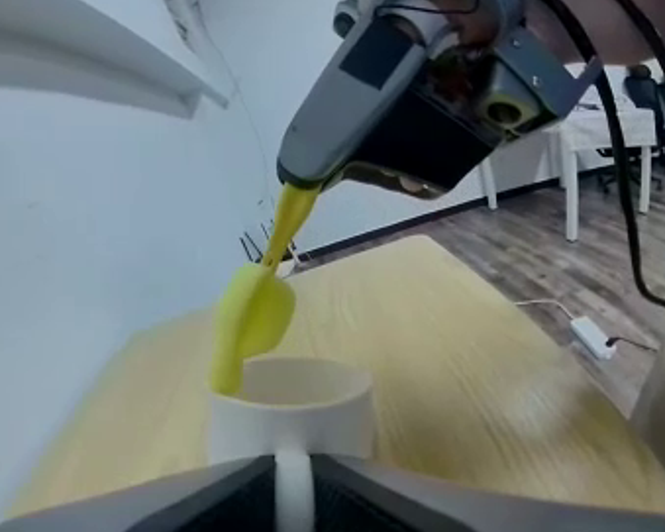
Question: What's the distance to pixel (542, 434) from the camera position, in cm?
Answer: 15.4 cm

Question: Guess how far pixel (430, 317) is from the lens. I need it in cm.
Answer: 29.9 cm

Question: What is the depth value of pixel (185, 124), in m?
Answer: 1.334 m

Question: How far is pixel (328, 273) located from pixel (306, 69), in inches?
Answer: 84.4 in

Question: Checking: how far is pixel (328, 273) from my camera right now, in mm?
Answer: 474 mm

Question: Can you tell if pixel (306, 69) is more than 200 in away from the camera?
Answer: No

